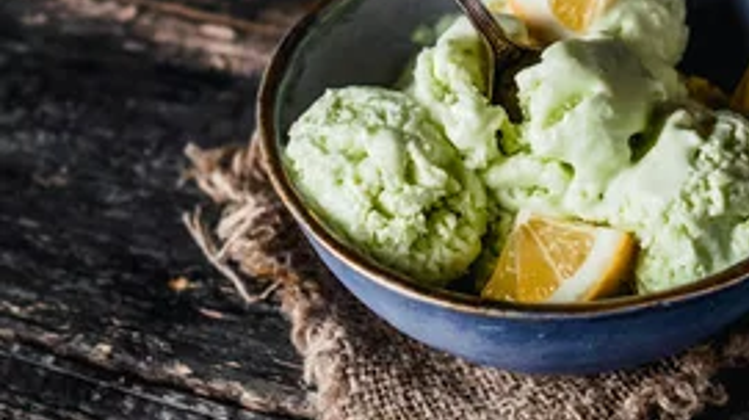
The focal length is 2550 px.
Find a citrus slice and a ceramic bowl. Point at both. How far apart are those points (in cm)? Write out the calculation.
Citrus slice: pixel (559, 263), depth ≈ 60.7 cm
Ceramic bowl: pixel (551, 330), depth ≈ 59.5 cm
Difference across the image ≈ 1.5 cm
Depth difference = 60.7 - 59.5 = 1.2 cm
Straight-line distance = sqrt(difference across the image^2 + depth difference^2) = sqrt(1.5^2 + 1.2^2) = 1.9 cm
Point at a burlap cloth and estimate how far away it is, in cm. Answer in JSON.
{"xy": [468, 399], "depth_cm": 63.4}
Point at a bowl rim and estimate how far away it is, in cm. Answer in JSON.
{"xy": [601, 308], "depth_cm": 58.8}
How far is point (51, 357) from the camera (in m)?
0.66
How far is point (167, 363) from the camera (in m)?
0.66
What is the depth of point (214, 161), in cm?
70.8
